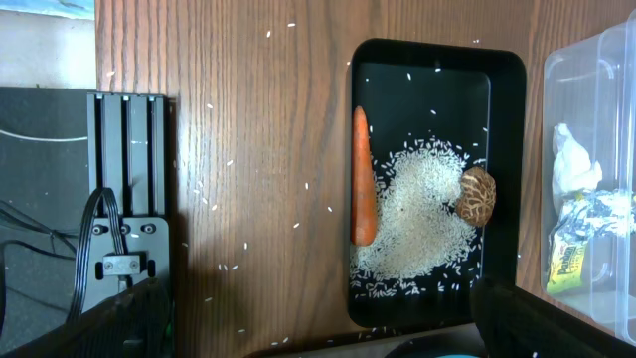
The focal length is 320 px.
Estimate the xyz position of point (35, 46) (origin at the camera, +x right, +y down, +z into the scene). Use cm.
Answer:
(-25.5, -11.9, 28.6)

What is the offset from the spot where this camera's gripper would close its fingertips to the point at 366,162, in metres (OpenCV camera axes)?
(0.045, -0.051, 0.218)

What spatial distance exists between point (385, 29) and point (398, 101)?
0.075 m

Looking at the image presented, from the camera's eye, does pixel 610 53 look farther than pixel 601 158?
No

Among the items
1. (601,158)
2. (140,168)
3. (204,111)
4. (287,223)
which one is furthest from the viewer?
(601,158)

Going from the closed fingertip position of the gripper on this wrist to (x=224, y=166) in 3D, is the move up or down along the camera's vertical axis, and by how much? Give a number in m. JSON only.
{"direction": "up", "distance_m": 0.046}

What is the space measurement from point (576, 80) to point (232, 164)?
37.4 centimetres

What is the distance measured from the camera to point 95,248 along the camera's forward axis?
0.260 meters

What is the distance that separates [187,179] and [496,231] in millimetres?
331

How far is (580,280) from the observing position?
382mm

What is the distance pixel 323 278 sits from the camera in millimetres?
336

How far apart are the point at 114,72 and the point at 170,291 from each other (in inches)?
7.81

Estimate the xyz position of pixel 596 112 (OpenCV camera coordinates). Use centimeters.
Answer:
(28.1, -6.8, 32.5)

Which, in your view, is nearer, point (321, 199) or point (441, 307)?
point (321, 199)

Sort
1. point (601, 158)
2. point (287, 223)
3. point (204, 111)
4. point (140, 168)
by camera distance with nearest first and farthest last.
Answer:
point (140, 168) → point (204, 111) → point (287, 223) → point (601, 158)

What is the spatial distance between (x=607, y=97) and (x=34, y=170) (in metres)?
0.561

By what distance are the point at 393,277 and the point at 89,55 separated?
0.366 metres

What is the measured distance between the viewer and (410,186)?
0.344 metres

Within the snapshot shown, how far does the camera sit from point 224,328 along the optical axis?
319 millimetres

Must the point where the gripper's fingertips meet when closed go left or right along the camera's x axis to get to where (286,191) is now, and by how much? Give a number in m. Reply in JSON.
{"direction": "left", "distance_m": 0.033}

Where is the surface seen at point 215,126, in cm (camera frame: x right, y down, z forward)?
(-9.9, -5.0, 30.1)

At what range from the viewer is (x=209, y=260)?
1.018 feet

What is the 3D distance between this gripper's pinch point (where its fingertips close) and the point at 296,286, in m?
0.248

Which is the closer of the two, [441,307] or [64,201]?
[64,201]

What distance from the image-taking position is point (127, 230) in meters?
0.266

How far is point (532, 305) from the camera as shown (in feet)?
0.234

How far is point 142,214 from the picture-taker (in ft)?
0.899
